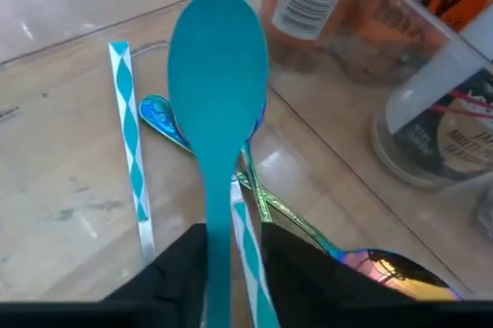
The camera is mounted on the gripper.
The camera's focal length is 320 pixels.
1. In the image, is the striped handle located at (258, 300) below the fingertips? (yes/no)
Yes.
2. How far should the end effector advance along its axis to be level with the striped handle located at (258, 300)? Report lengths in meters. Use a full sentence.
To be level with the striped handle located at (258, 300), the gripper must still advance 0.009 m.
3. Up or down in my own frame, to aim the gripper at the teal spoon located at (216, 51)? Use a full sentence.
To aim directly at the teal spoon located at (216, 51), the end effector must shift, in its own frame, up.
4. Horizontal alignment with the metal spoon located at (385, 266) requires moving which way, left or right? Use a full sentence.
Horizontally, the metal spoon located at (385, 266) is offset from the gripper to the right.
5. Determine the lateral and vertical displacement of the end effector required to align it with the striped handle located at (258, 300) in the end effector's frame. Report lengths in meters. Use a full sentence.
The alignment correction needed for the striped handle located at (258, 300) in the gripper's own frame is 0.014 m right and 0.037 m down.
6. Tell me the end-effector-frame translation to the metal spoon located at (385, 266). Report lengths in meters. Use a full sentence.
The hand-frame displacement from the fingertips to the metal spoon located at (385, 266) is 0.073 m right, 0.031 m down and 0.023 m forward.
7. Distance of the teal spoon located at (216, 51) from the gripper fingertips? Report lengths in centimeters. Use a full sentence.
From the end effector fingertips to the teal spoon located at (216, 51) it is 6.1 cm.
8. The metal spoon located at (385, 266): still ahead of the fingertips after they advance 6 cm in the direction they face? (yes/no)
No
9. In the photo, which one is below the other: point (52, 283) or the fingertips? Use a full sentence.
Point (52, 283) appears below the fingertips in the photo.
